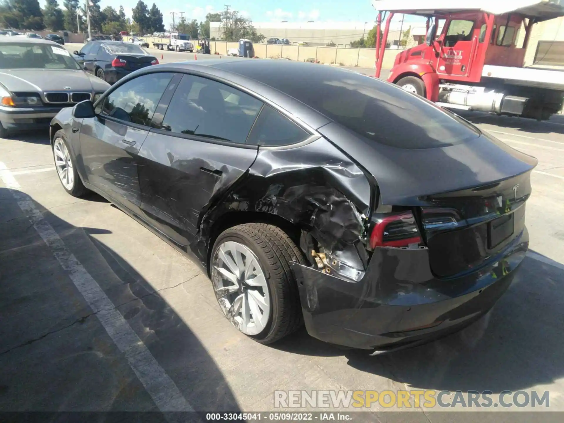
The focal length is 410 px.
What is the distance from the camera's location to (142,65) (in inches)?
546

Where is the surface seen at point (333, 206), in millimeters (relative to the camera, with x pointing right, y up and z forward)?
(266, 27, 2152)

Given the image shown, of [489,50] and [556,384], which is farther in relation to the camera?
[489,50]

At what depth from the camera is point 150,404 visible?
223 cm

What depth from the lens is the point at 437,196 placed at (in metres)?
2.02

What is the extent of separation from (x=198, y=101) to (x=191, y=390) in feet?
6.48

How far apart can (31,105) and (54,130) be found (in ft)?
7.76

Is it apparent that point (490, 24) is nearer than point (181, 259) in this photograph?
No

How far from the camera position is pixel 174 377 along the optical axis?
7.90 ft

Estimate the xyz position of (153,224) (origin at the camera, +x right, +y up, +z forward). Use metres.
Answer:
(-1.07, -0.11, 3.46)

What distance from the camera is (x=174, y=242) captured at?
326 centimetres

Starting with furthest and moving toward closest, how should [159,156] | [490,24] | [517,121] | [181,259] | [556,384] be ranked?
[517,121] > [490,24] > [181,259] > [159,156] > [556,384]

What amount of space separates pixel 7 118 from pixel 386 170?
23.1ft

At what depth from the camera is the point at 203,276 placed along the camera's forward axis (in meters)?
3.49

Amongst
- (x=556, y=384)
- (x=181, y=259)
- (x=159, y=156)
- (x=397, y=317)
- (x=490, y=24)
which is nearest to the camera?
(x=397, y=317)

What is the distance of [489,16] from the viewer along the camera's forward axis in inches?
406

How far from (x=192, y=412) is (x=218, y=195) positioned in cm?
127

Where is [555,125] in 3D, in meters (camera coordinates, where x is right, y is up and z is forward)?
(7.78, 2.45, 11.77)

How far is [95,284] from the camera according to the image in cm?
326

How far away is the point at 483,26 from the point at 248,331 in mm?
11036

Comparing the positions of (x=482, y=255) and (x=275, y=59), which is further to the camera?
(x=275, y=59)

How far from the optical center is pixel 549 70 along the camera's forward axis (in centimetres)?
1034

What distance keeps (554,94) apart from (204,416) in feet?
38.1
